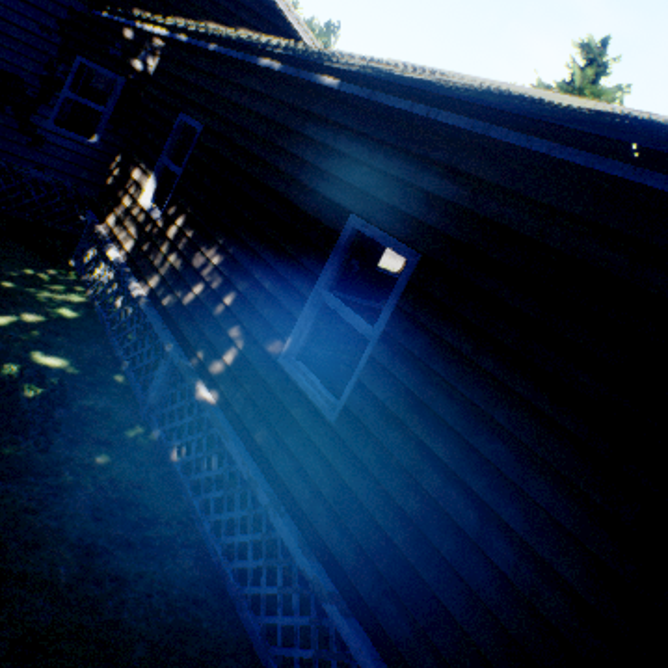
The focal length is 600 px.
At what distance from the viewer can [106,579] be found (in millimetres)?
5315

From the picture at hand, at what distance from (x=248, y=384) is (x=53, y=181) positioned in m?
8.55

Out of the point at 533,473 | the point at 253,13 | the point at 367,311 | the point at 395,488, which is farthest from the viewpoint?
the point at 367,311

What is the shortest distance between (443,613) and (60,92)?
11.6m

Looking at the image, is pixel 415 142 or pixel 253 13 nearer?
pixel 415 142

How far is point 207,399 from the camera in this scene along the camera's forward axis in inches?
257

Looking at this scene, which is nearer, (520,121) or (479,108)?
(520,121)

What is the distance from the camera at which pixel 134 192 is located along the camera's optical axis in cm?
970

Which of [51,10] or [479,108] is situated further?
[51,10]

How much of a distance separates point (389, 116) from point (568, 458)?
3.13m

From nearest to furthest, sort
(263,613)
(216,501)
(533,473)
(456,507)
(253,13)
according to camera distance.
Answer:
(533,473) < (456,507) < (263,613) < (216,501) < (253,13)

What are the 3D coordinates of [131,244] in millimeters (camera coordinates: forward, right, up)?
(9295, -3188, 1427)

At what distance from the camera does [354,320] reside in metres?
5.18

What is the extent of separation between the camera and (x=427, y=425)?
174 inches

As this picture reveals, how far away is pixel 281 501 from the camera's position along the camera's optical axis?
5446 millimetres

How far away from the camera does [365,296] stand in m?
15.7

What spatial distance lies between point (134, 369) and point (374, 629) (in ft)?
17.0

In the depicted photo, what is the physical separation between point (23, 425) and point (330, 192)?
3.99 meters

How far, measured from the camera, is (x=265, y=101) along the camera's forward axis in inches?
281

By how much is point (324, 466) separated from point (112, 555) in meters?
2.08

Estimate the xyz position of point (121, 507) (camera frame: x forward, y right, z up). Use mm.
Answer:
(6163, -2072, -1652)

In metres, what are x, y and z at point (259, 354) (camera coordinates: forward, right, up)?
(6.13, -0.75, -0.18)

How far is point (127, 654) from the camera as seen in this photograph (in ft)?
15.8
